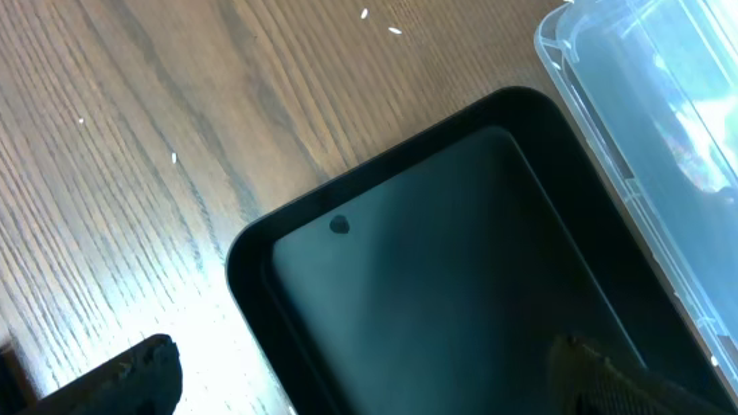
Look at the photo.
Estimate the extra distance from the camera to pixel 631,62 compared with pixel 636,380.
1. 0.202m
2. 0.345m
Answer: 1.
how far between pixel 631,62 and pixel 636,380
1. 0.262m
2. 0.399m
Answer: 1.
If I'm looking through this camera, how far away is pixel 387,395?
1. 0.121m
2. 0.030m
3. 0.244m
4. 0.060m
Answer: 3.
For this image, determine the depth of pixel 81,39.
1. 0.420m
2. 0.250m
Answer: 2.
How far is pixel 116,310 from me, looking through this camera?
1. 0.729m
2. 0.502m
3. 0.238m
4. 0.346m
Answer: 3.
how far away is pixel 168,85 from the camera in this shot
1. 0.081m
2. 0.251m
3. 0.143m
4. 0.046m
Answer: 2.
